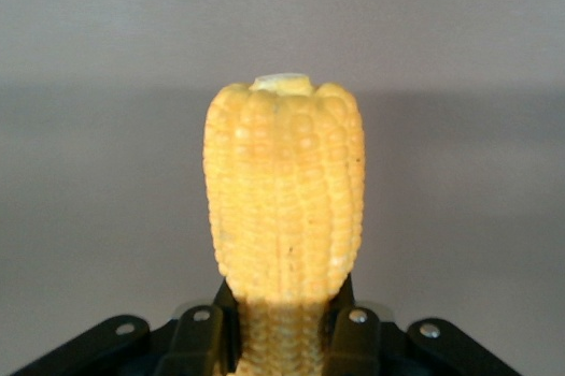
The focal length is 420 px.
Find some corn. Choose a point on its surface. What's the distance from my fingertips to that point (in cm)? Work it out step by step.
Where the fingertips would meet: pixel (292, 285), depth ~ 16.4 cm
Corn: pixel (282, 148), depth ~ 11.2 cm
Forward = object depth - fingertip depth = 11.2 - 16.4 = -5.2 cm
Right of the fingertips ~ 0.1 cm
Down from the fingertips ~ -5.6 cm
Straight-line distance = sqrt(forward**2 + right**2 + down**2) = sqrt((-5.2)**2 + 0.1**2 + (-5.6)**2) = 7.6 cm
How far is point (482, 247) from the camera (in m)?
0.246
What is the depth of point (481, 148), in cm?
23.4
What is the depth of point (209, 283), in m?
0.261
